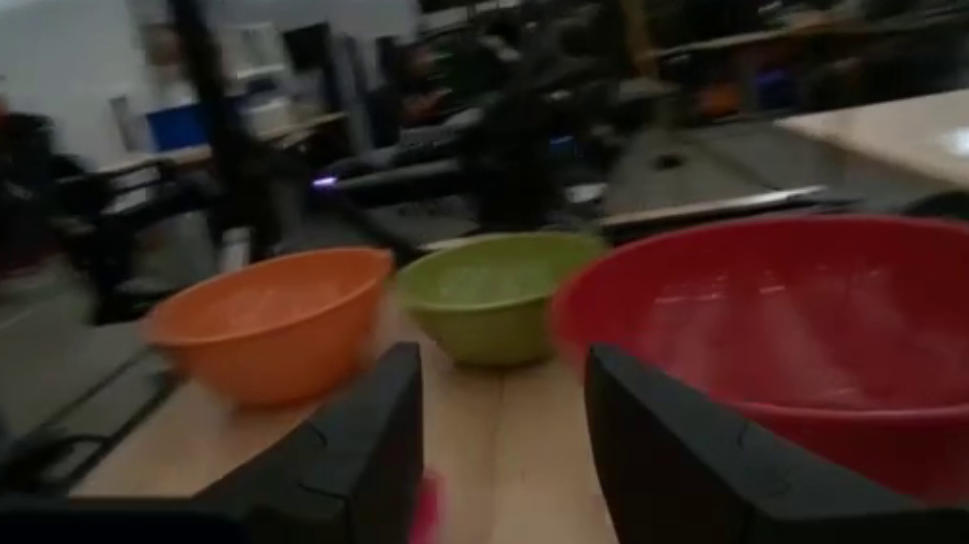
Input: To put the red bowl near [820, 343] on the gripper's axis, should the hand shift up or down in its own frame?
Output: Down
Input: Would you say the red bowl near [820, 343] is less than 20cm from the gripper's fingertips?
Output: No
